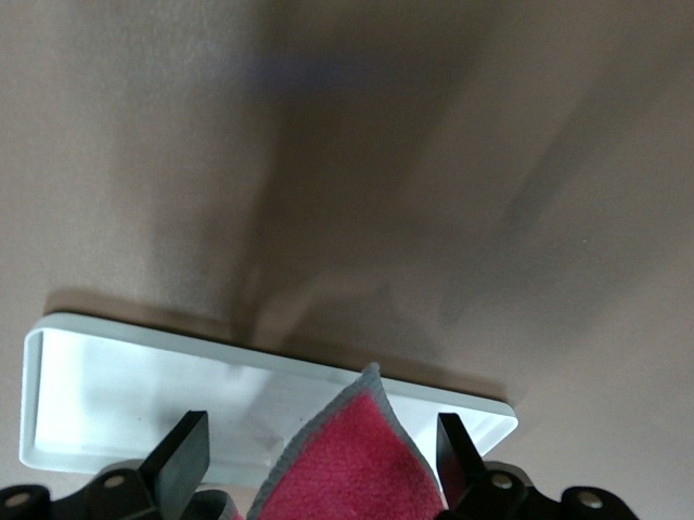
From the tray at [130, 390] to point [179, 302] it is 57 mm.
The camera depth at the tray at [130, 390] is 186 mm.
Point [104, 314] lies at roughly 162 mm from the camera.
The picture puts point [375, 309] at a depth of 178 mm.
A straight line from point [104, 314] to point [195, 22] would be 114 mm long.
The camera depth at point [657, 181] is 155 mm.
